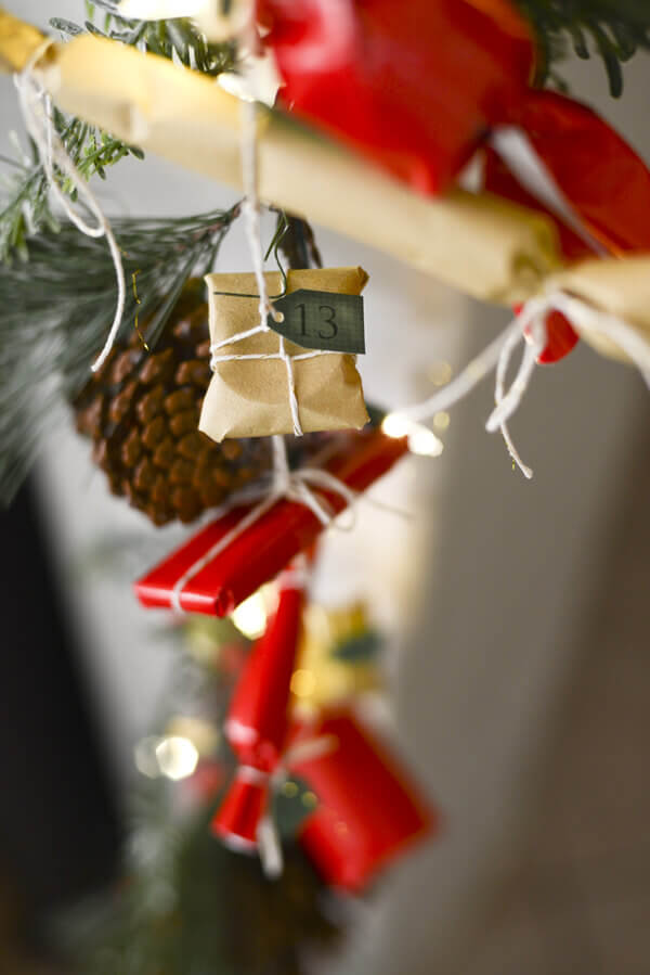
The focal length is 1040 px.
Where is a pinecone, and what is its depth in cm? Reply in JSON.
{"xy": [164, 422], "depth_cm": 34.4}
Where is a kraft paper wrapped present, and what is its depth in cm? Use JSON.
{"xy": [267, 379], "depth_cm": 30.2}
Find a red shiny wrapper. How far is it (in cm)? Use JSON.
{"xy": [262, 536], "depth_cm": 35.3}
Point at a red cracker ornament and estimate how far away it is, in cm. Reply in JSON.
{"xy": [261, 720], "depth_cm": 40.5}
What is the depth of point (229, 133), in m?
0.270
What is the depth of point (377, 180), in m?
0.265
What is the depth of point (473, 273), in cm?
26.6
